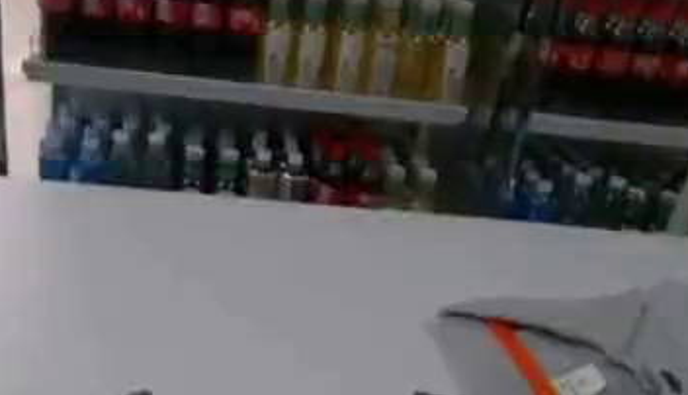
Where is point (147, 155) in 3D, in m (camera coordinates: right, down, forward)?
(-0.410, -0.088, 1.311)

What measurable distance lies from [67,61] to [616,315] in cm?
110.3

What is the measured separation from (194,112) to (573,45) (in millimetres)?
829

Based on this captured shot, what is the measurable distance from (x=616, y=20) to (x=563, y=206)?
0.40 meters

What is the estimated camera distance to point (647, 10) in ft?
4.92

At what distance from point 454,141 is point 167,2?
0.67m

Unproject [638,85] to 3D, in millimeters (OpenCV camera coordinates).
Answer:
(609, -232, 1481)

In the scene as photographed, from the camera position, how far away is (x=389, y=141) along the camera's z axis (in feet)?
5.28

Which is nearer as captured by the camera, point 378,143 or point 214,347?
point 214,347

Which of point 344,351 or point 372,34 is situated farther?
point 372,34

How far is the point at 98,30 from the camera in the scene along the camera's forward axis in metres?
1.23

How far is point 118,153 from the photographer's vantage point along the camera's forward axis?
4.232ft

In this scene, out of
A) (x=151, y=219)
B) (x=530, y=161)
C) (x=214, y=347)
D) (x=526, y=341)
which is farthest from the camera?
(x=530, y=161)

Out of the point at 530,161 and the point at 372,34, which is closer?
the point at 372,34

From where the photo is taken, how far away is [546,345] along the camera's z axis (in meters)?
0.42

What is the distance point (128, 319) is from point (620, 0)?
4.731 ft

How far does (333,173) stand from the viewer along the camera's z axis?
1393 mm

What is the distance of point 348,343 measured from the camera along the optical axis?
0.39 meters

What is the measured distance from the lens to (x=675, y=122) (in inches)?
58.34

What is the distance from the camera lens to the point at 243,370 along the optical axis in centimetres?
34.8

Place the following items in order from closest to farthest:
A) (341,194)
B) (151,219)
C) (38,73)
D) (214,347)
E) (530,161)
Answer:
(214,347) < (151,219) < (38,73) < (341,194) < (530,161)

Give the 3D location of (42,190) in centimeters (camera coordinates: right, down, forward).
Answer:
(-25.3, -0.7, 51.3)

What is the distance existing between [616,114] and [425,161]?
1.322ft
